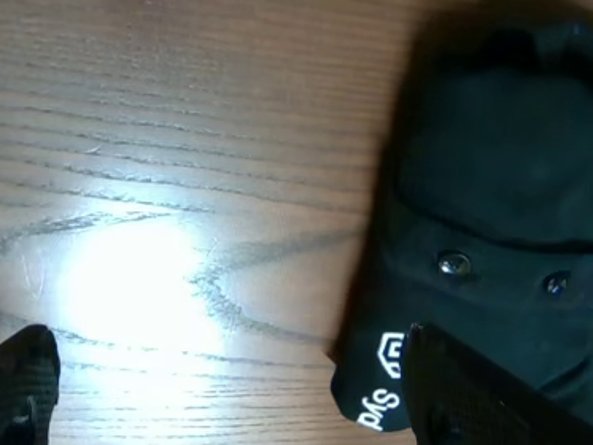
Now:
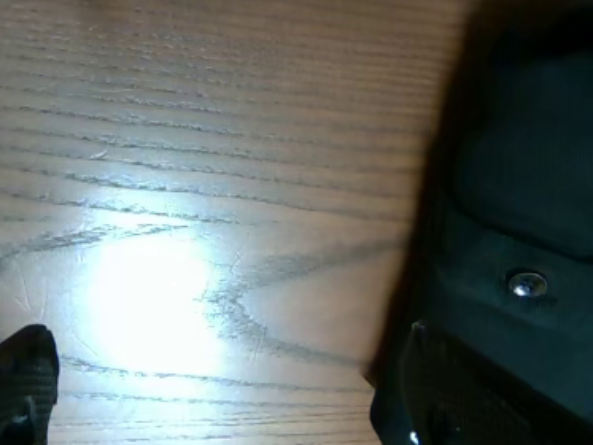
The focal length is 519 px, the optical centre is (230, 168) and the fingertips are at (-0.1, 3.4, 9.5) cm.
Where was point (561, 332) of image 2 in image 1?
[485, 306]
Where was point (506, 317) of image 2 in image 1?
[437, 292]
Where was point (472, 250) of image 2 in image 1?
[410, 235]
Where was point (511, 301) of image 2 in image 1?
[441, 278]
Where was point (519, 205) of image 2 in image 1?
[447, 196]
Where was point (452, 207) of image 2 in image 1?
[396, 199]
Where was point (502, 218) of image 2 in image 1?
[433, 207]
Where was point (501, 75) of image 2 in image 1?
[439, 85]
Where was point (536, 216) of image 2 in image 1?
[461, 206]
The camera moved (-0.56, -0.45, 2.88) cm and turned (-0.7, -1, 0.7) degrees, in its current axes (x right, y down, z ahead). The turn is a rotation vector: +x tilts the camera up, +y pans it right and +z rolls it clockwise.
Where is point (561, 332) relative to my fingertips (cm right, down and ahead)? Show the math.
Same point in image 1: (485, 306)
Lens distortion: small
Corrected for the turn = (485, 306) rotated by (0.7, 1, -0.7) degrees = (497, 297)
Disparity in x = 497 − 561 = -64 px
Pixels from centre = 497 − 230 = 267 px
Depth = (focal length × move right − pixels from centre × move ahead) / disparity = (519 × (-0.56) − 267 × 2.88) / (-64) = (-290.64 − 768.96) / (-64) = -1059.6 / (-64) = 16.6 cm
Right of the camera ≈ 10.8 cm
Down from the camera ≈ 5.4 cm
From the fingertips = (right, down, depth) − fingertips = (10.8, 5.4, 16.6) − (-0.1, 3.4, 9.5) = (10.9, 2.0, 7.1) cm
Would the fingertips close on that exact spot? no
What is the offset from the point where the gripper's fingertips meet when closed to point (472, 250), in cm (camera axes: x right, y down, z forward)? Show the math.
Same point in image 1: (410, 235)
Lens distortion: small
Corrected for the turn = (410, 235) rotated by (0.7, 1, -0.7) degrees = (421, 227)
Disparity in x = 421 − 472 = -51 px
Pixels from centre = 421 − 230 = 191 px
Depth = (focal length × move right − pixels from centre × move ahead) / disparity = (519 × (-0.56) − 191 × 2.88) / (-51) = (-290.64 − 550.08) / (-51) = -840.72 / (-51) = 16.5 cm
Right of the camera = (x − centre x) × depth / focal length = (472 − 230) × 16.5 / 519 = 7.7 cm
Down from the camera = (y − centre y) × depth / focal length = (250 − 168) × 16.5 / 519 = 2.6 cm
From the fingertips = (right, down, depth) − fingertips = (7.7, 2.6, 16.5) − (-0.1, 3.4, 9.5) = (7.8, -0.8, 7.0) cm
Would the fingertips close on that exact spot? no
